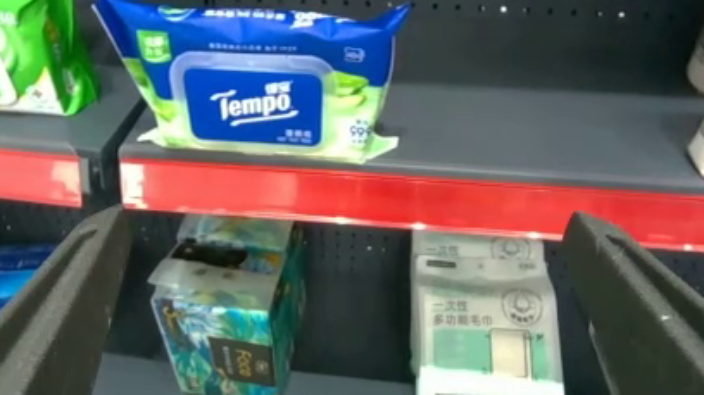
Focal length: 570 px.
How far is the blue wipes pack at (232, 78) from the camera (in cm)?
39.7
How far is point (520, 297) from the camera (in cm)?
71.0
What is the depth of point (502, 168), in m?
0.415
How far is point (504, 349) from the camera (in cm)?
68.4
